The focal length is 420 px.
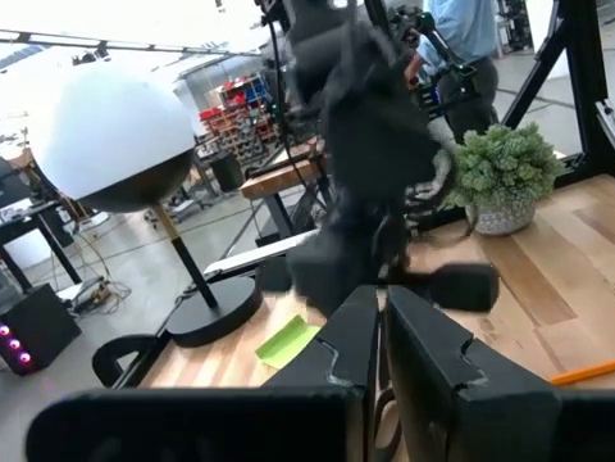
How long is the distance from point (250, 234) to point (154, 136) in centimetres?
359.3

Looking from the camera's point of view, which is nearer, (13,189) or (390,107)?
(390,107)

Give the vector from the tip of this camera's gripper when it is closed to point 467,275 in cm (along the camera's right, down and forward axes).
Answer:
(9.7, 1.3, 18.9)

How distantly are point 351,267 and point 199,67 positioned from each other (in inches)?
212.91

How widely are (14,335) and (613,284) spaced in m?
3.78

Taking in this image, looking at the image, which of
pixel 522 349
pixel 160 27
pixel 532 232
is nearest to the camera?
pixel 522 349

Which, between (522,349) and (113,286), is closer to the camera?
(522,349)

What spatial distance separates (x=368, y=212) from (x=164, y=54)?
17.912ft

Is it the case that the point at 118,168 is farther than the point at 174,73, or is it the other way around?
the point at 174,73

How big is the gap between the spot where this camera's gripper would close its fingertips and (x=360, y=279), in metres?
0.21

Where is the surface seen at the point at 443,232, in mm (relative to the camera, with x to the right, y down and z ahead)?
(220, 3, 647)

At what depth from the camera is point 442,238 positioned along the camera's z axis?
2.072 feet

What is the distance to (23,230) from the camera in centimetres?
400.8

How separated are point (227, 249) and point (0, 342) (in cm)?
177.4

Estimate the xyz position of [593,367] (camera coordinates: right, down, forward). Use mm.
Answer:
(232, 111, 311)

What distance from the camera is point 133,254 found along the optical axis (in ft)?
17.05

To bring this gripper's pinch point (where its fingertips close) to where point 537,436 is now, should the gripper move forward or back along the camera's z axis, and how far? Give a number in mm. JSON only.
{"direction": "back", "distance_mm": 71}

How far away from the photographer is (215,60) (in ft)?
16.94

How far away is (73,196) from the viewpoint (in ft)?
1.88

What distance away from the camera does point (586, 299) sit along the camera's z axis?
386 mm

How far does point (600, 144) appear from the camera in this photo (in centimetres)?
58.9

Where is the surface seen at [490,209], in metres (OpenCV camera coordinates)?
(0.248, -0.029, 0.541)

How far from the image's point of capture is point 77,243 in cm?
510.7

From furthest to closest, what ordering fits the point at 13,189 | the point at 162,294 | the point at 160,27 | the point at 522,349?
the point at 160,27 → the point at 13,189 → the point at 162,294 → the point at 522,349

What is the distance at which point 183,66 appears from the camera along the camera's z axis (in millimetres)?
5132

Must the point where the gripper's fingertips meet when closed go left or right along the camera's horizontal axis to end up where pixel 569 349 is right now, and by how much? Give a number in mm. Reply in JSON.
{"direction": "right", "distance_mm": 211}

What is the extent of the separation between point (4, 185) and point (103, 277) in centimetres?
117.9
